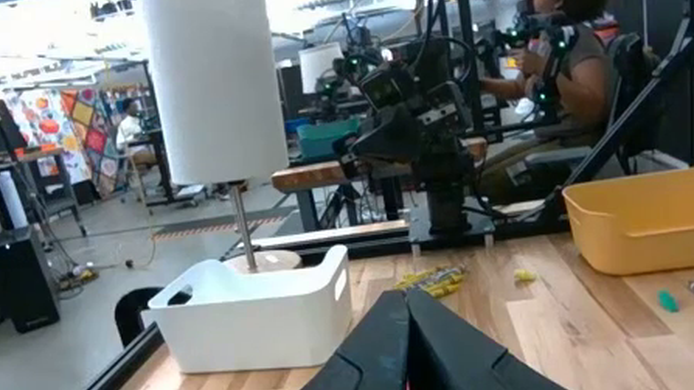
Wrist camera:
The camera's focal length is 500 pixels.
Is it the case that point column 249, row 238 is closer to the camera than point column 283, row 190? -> Yep
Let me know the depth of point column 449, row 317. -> Approximately 8.8 centimeters.
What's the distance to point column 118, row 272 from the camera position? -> Depth: 406.5 centimeters.
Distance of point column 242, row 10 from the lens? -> It's about 61.1 centimeters away.
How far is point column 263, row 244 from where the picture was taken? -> Maybe 89.5 centimeters.
